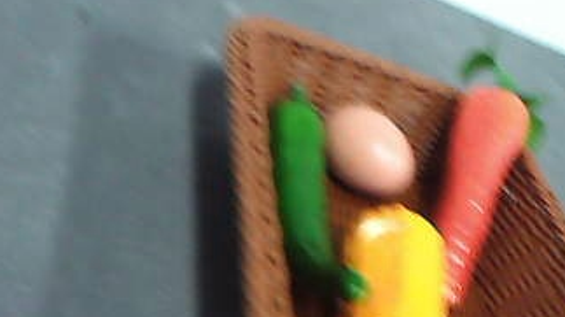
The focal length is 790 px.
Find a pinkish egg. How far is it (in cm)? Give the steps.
Position in the image: (371, 147)
Endpoints: (368, 106), (373, 199)
Size in pixels = √((373 − 368)² + (199 − 106)²) = 93 px
Real size ≈ 5.1 cm
Distance from the camera = focal length × real size / size in pixels = 790 × 5.1 / 93 = 43.3 cm
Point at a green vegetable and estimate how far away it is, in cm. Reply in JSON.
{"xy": [303, 191], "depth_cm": 38.0}
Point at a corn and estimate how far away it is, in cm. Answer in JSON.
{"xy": [399, 284], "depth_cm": 33.0}
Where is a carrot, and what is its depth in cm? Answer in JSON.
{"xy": [478, 160], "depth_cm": 43.9}
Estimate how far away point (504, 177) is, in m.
0.469
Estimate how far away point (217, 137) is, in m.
0.442
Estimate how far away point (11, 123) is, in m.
0.371
